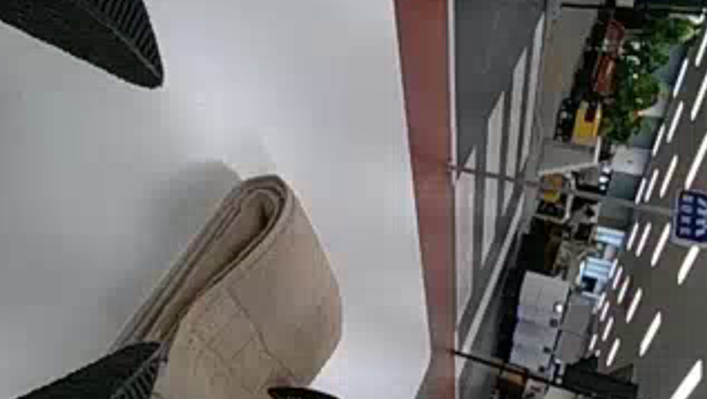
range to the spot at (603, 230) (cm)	894.7
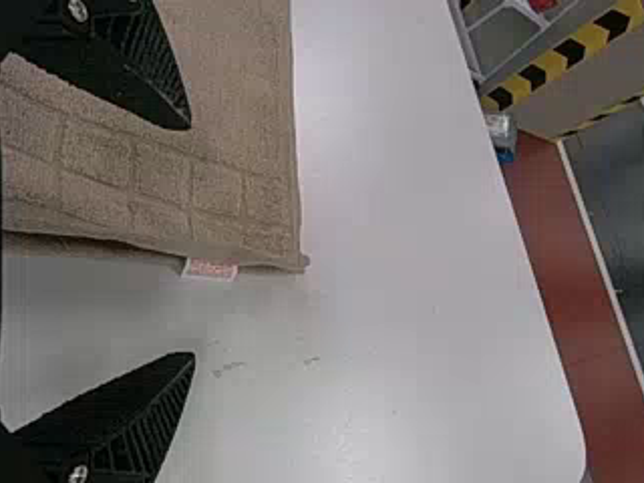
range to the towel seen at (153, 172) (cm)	23.1
